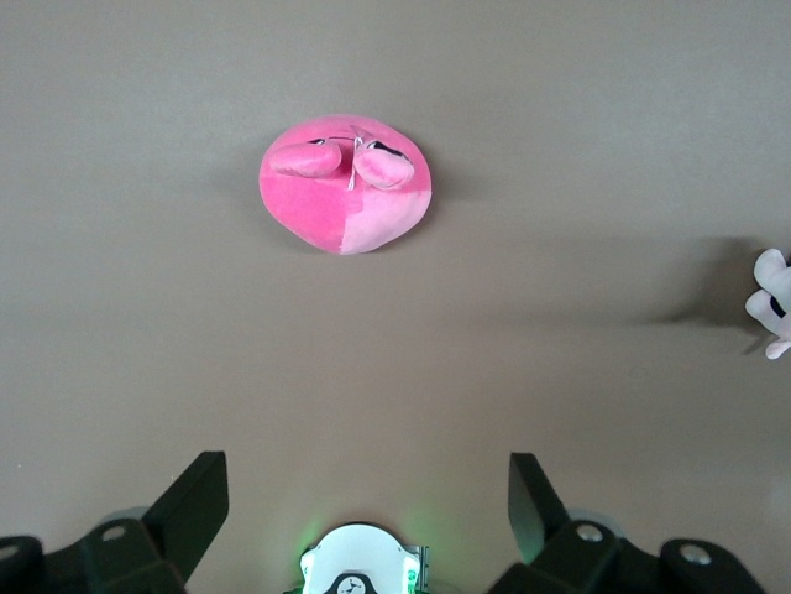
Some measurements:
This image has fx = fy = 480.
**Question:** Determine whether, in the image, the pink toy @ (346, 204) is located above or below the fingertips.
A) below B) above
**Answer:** B

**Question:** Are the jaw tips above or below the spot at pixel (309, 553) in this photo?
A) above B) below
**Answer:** A

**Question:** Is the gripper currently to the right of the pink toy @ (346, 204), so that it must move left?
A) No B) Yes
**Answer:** B

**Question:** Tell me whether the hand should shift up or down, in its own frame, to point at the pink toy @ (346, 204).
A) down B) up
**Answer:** B

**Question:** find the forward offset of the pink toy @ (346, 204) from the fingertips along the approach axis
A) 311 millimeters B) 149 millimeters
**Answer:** A

